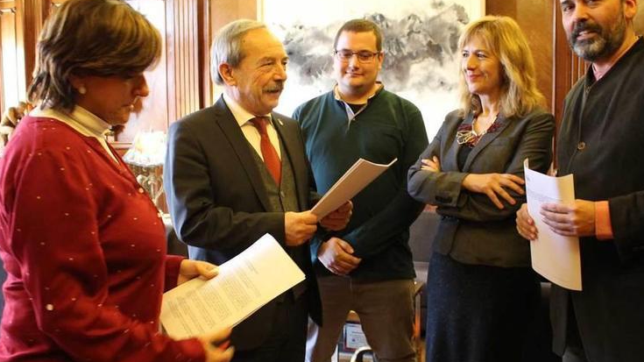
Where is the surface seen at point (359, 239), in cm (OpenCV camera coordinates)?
(14, 21, 230)

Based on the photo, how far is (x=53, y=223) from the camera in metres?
1.02

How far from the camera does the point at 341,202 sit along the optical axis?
6.07 ft

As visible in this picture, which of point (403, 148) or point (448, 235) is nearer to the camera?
point (448, 235)

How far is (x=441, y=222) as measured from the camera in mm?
2112

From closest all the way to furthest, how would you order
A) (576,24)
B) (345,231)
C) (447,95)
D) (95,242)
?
(95,242) → (576,24) → (345,231) → (447,95)

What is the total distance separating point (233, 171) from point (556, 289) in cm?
94

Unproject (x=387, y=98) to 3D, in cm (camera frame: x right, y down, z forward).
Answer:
(25, -32, 249)

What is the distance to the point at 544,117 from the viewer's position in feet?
6.39

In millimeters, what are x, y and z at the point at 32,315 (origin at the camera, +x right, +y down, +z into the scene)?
(-489, 227, 1098)

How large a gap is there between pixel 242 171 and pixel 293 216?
0.19m

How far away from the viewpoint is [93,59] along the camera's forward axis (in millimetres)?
1111

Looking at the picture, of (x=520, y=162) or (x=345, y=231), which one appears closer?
(x=520, y=162)

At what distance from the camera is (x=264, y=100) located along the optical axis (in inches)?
75.5

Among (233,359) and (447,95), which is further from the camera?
(447,95)

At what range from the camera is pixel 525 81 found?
2.00 m

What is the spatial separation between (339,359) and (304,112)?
55.9 inches

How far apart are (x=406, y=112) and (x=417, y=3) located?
8.42ft

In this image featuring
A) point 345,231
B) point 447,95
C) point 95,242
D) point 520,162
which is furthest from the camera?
point 447,95

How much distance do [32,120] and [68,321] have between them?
0.35m

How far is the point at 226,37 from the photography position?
1949 millimetres

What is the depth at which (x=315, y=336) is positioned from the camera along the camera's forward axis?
2421 mm

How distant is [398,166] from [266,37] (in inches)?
30.4
